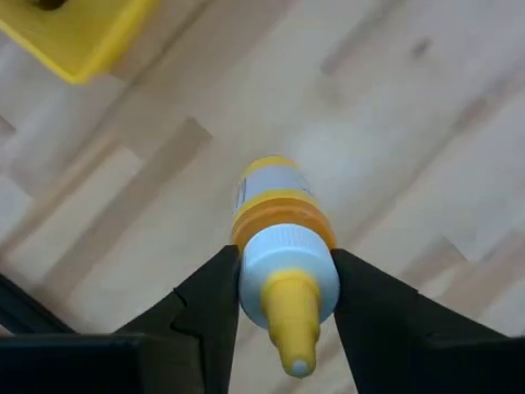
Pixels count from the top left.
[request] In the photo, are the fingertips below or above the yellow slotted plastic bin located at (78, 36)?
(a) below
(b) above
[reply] (a) below
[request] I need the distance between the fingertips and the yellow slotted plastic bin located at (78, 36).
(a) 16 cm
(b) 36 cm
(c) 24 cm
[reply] (c) 24 cm
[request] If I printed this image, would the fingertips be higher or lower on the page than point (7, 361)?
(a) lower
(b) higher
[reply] (b) higher
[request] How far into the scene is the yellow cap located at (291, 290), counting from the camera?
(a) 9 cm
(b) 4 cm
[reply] (a) 9 cm
